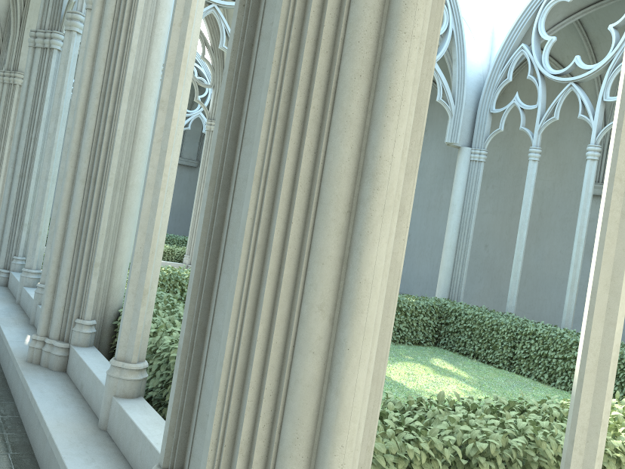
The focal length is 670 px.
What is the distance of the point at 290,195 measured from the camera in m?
2.30

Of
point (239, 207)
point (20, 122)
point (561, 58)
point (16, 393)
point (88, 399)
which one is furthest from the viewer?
point (561, 58)

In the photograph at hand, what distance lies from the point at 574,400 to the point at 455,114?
10.9 m

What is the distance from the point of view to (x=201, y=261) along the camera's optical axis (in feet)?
8.75

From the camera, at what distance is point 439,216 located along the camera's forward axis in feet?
68.7

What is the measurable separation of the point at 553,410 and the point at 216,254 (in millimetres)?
2760

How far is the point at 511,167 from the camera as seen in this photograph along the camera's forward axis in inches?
735

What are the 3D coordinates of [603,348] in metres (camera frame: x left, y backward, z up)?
(-1.41, -3.28, -0.55)

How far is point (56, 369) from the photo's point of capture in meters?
5.50

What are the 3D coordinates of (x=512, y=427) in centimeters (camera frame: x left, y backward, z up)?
(-113, -382, -109)

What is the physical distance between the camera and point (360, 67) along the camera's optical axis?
88.5 inches

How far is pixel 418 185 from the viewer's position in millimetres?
22026

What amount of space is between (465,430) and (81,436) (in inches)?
90.3

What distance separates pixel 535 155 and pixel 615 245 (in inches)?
385

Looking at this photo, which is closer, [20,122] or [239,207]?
[239,207]

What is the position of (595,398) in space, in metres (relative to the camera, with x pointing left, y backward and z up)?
(-1.37, -3.28, -0.79)

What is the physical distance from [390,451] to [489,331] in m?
8.78

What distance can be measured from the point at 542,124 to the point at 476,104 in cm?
186

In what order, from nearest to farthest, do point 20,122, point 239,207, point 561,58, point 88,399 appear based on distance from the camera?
point 239,207, point 88,399, point 20,122, point 561,58

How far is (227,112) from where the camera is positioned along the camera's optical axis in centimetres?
267

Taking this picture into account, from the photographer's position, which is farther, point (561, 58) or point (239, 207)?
point (561, 58)

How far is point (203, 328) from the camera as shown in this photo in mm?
2669

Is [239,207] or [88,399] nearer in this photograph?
[239,207]
